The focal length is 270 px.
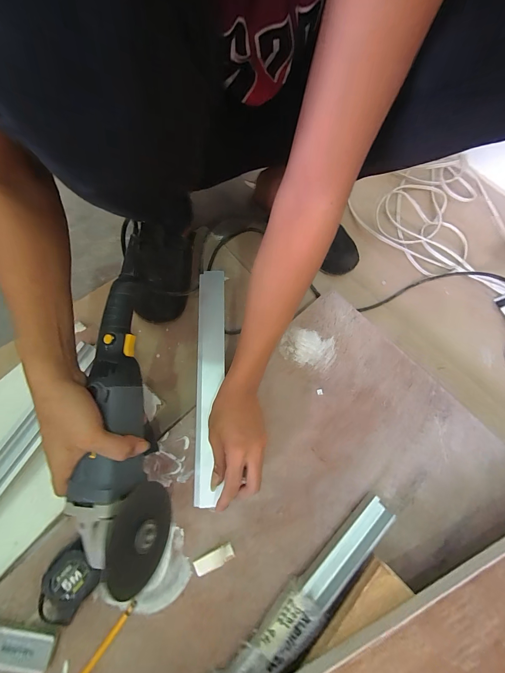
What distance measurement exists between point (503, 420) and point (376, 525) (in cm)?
32.7

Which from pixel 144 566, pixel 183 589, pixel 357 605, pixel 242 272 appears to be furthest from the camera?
pixel 242 272

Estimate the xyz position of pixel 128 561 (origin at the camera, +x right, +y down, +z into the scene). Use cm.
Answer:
(-12.6, 22.9, 27.5)

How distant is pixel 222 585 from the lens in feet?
1.200

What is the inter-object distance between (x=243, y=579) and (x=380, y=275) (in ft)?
1.968

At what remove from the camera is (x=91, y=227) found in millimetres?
574

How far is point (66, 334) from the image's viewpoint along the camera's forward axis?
0.317m

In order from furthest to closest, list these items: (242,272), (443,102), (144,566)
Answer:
1. (242,272)
2. (144,566)
3. (443,102)

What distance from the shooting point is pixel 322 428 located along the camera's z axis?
17.23 inches

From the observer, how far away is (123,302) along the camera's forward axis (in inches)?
13.92

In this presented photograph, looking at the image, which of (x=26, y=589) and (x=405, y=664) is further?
(x=26, y=589)

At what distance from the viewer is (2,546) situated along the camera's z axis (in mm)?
382

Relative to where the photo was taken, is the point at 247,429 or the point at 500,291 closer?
the point at 247,429

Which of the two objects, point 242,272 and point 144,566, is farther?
point 242,272

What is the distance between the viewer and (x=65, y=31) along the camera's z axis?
0.254m

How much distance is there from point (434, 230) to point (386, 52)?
55.0 centimetres

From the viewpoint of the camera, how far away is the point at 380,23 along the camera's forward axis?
17.5 cm

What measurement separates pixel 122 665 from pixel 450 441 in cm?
54.7

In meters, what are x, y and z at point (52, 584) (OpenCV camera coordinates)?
(-0.242, 0.301, 0.329)

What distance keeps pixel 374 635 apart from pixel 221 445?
26.3 cm

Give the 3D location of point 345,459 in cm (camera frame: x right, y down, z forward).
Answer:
(14.5, 19.1, 42.2)

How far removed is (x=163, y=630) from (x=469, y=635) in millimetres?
360

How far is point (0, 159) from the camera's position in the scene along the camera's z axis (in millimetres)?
262
